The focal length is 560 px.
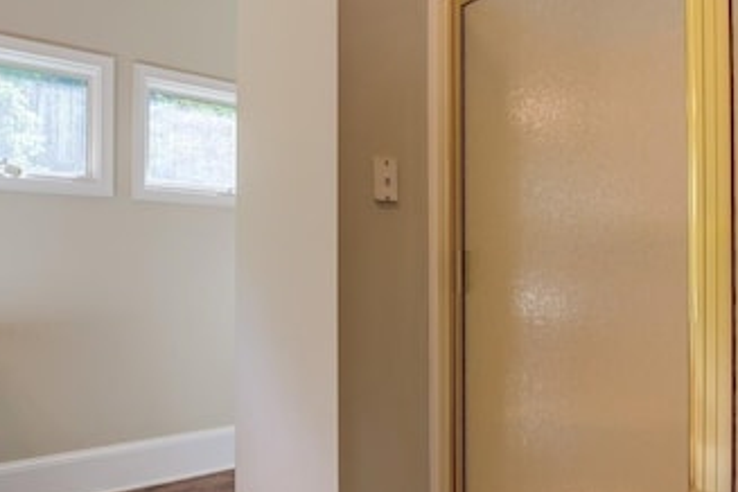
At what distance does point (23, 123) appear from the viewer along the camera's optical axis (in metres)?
2.76

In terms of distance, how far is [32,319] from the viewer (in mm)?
2688

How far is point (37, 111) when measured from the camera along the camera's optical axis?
2.79 meters

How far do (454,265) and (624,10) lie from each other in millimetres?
811

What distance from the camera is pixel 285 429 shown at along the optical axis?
178cm

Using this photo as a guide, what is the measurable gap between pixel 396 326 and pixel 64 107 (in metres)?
2.11

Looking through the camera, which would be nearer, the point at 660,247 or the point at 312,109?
the point at 660,247

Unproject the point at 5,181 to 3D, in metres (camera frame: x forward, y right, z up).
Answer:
(2.66, -1.55, 0.27)

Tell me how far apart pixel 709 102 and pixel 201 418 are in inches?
109

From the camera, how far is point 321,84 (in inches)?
64.5

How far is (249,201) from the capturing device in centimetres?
204

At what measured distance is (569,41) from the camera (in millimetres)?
1390

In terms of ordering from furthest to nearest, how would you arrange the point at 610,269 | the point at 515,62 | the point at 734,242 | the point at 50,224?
the point at 50,224 > the point at 515,62 > the point at 610,269 > the point at 734,242

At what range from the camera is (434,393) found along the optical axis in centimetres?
169

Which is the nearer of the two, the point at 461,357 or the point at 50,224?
the point at 461,357

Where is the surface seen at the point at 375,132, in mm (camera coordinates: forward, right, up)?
(1618, 34, 323)

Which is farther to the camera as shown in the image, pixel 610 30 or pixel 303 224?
pixel 303 224

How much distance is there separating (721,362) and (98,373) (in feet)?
8.75

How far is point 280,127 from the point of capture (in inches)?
72.9

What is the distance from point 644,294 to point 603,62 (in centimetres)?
57

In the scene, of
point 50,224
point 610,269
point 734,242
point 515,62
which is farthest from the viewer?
point 50,224

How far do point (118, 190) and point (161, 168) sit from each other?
25 centimetres

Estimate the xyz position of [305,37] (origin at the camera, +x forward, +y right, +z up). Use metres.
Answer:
(1.72, -0.17, 0.62)
